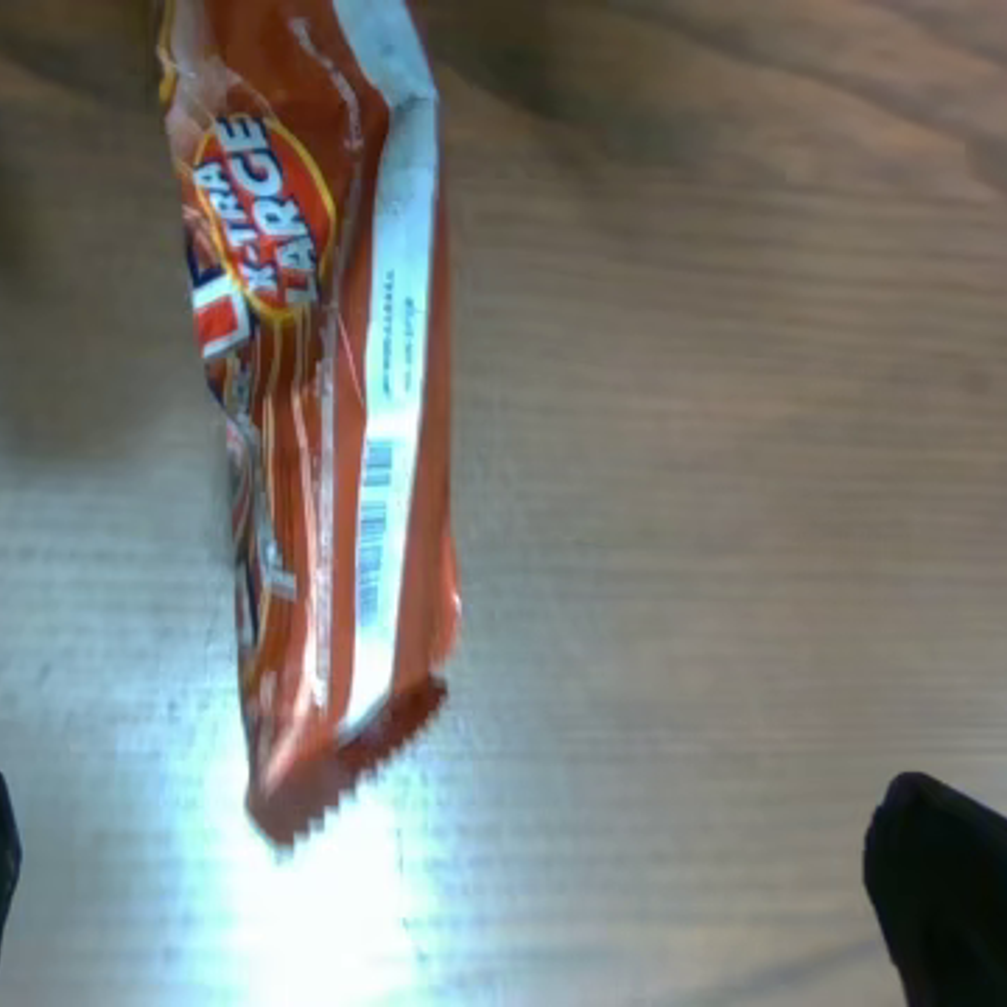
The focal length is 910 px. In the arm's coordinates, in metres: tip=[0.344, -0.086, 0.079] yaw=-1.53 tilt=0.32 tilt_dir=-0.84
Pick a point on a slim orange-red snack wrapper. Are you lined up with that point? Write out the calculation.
Slim orange-red snack wrapper: at (300, 99)
Going straight down, the gripper lands at: (350, 634)
Gap right in the picture: about -0.005 m
Gap up in the picture: about 0.080 m
Picture right, in the arm's axes = (cos(yaw), sin(yaw)) = (cos(-1.53), sin(-1.53)) = (0.041, -0.999)
Picture up, in the arm's axes = (-sin(yaw), cos(yaw)) = (0.999, 0.041)
Move = gap right * picture right + gap up * picture up = -0.005 * (0.041, -0.999) + 0.080 * (0.999, 0.041) = (0.080, 0.008) m
New position = tip + move = (0.344, -0.086) + (0.080, 0.008) = (0.424, -0.078) m
Distance to move = sqrt(0.080^2 + 0.008^2) = 0.080 m
Lined up (within 0.02 m)? 0.080 >= 0.02, so no
